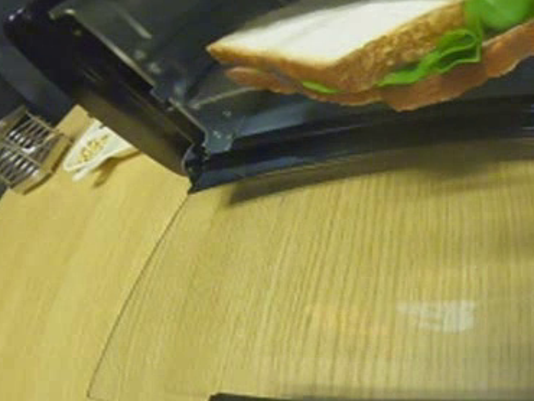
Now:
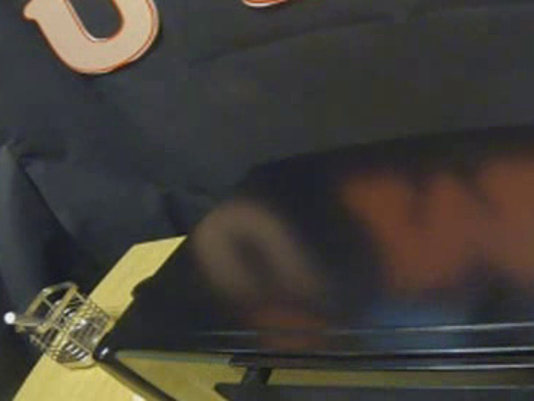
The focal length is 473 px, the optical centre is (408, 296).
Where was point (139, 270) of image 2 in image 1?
hidden
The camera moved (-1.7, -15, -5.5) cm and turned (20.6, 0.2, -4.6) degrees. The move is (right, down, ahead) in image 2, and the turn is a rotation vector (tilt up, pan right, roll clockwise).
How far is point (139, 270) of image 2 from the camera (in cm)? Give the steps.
Match in image 1: hidden, so can't triangulate
Depth ≈ 76.1 cm
